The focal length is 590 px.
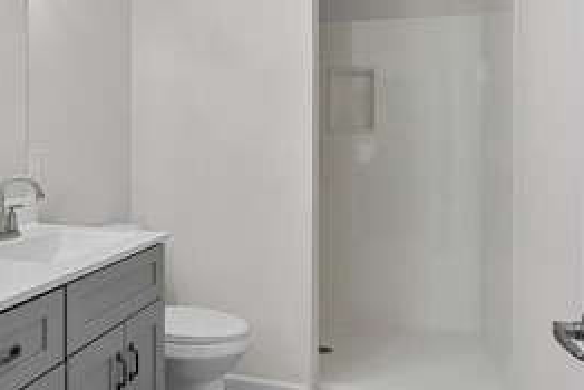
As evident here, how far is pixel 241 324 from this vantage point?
94.6 inches

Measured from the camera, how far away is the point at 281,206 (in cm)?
280

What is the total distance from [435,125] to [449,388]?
1595 millimetres

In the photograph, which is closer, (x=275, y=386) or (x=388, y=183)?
(x=275, y=386)

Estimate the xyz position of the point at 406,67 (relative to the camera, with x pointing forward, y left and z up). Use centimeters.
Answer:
(384, -70, 83)

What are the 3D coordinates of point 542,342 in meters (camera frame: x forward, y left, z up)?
(2.23, -0.85, -0.50)

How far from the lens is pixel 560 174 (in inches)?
76.1

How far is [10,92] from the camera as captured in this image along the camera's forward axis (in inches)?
77.1

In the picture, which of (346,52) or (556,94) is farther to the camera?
(346,52)

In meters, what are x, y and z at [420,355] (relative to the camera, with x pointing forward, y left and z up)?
(3.50, -0.68, -0.88)

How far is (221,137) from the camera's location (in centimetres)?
283

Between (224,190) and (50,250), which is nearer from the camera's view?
(50,250)

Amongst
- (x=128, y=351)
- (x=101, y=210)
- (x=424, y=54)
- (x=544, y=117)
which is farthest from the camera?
(x=424, y=54)

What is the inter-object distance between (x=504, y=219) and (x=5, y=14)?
2.40 m

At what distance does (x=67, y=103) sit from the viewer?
2327 millimetres

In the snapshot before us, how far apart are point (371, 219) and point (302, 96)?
150 cm

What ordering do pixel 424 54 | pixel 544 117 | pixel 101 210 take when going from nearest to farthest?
pixel 544 117
pixel 101 210
pixel 424 54

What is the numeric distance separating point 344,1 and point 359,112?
29.1 inches

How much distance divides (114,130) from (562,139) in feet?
6.11

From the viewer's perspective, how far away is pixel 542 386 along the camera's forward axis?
87.7 inches

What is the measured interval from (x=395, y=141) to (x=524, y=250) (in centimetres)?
152

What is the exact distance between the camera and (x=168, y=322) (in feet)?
7.82

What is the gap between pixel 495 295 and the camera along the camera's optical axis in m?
3.33
